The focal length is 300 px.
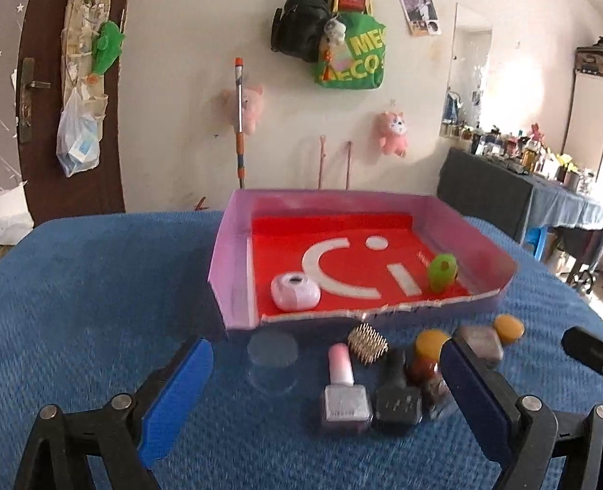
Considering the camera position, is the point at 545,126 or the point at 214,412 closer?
the point at 214,412

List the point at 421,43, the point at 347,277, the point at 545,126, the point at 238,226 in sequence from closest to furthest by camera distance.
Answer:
the point at 347,277
the point at 238,226
the point at 421,43
the point at 545,126

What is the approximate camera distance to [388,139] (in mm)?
1392

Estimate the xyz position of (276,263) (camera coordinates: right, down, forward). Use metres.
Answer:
(-0.031, 0.022, 0.364)

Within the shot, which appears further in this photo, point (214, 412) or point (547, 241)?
point (547, 241)

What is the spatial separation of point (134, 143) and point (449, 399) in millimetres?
1576

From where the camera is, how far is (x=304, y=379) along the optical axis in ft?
0.707

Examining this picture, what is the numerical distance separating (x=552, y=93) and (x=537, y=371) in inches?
95.27

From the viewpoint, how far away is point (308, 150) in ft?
4.690

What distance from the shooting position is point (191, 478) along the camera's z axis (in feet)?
0.437

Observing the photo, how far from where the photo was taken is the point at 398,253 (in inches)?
15.79

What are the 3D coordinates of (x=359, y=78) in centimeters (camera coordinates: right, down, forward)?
(24.8, -75.5, 116.9)

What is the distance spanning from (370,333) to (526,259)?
0.393 meters

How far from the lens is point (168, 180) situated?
138.7cm

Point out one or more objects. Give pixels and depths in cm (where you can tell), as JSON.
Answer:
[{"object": "clear round lid", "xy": [273, 349]}, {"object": "pink-capped polish bottle", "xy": [345, 390], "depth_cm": 18.7}]

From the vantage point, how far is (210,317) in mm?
272

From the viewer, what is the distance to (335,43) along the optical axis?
1.031 metres

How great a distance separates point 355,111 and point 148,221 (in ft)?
4.008
